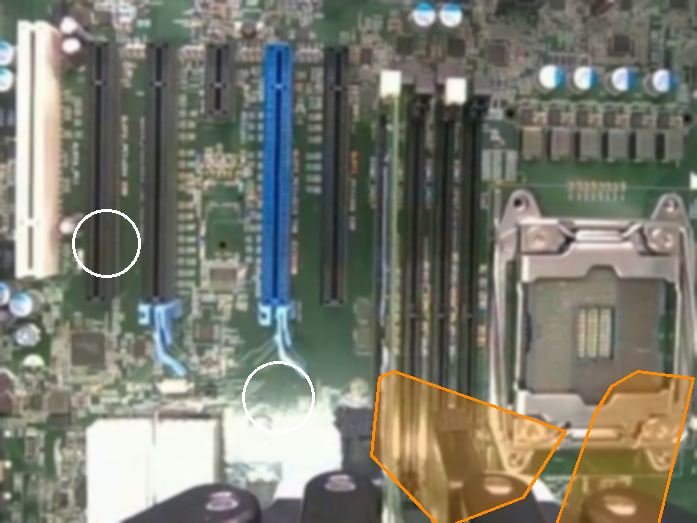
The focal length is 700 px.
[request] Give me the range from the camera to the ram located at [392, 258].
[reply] I'd estimate 251 millimeters.
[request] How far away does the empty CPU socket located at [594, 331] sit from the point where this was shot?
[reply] About 254 millimeters.
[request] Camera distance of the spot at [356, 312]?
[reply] About 256 millimeters.
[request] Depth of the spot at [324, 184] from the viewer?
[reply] That's 249 millimeters.
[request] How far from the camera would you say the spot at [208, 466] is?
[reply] It's roughly 252 millimeters from the lens.
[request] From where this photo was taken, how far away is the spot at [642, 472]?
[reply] I'd say 262 millimeters.
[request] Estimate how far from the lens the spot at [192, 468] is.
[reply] The depth is 252 millimeters.
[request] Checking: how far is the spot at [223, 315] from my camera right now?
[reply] The depth is 255 millimeters.
